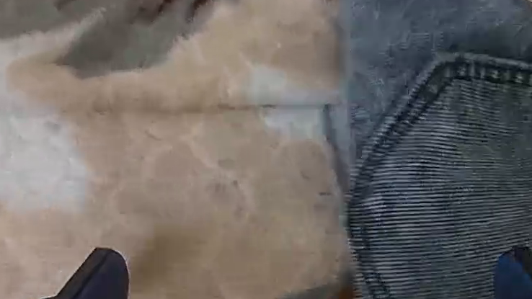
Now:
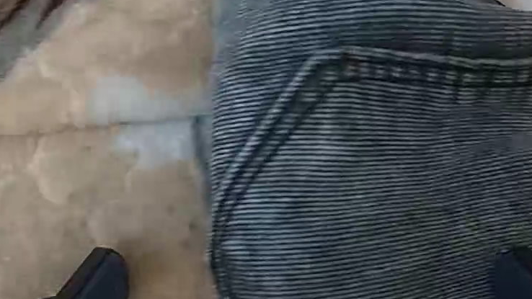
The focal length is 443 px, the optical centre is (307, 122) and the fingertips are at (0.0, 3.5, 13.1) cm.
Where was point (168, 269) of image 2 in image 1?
[305, 227]
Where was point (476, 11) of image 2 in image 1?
out of view
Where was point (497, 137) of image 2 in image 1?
out of view
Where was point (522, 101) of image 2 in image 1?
out of view
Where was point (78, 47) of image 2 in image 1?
[229, 41]
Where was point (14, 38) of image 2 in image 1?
[167, 28]
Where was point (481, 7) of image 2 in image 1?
out of view
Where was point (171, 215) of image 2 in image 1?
[308, 183]
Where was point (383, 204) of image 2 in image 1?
[485, 173]
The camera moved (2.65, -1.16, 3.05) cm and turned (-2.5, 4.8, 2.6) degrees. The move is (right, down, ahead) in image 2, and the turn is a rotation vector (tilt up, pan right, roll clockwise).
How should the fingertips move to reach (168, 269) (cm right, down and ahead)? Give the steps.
In image 1: (305, 227)
Lens distortion: too large to triangulate
Depth ≈ 11.1 cm
Right of the camera ≈ -3.8 cm
Down from the camera ≈ 4.0 cm
Offset = (right, down, depth) − fingertips = (-3.8, 4.0, 11.1) − (0.0, 3.5, 13.1) = (-3.8, 0.5, -2.0) cm
Between the fingers? maybe
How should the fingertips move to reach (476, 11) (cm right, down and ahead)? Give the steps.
In image 1: out of view, so can't triangulate
Depth ≈ 11.1 cm
Right of the camera ≈ 4.5 cm
Down from the camera ≈ -3.0 cm
Offset = (right, down, depth) − fingertips = (4.5, -3.0, 11.1) − (0.0, 3.5, 13.1) = (4.5, -6.5, -2.0) cm
Between the fingers? no
